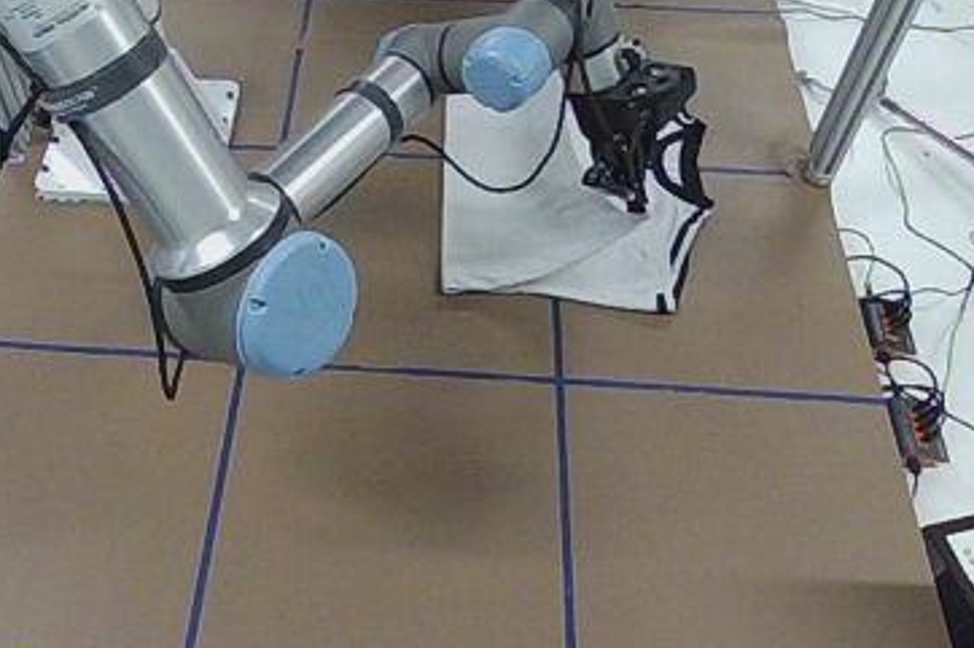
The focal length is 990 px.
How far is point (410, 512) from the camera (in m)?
1.130
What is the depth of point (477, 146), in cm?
148.0
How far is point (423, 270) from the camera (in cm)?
134.5
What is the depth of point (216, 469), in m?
1.164
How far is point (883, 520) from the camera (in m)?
1.126
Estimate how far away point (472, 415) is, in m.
1.209
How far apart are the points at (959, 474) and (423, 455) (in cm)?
70.7
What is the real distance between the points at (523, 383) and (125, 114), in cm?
68.5
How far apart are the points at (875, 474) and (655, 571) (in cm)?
30.4
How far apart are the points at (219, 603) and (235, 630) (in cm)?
3.5
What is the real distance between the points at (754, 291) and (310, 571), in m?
0.707
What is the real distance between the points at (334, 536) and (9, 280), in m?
0.582
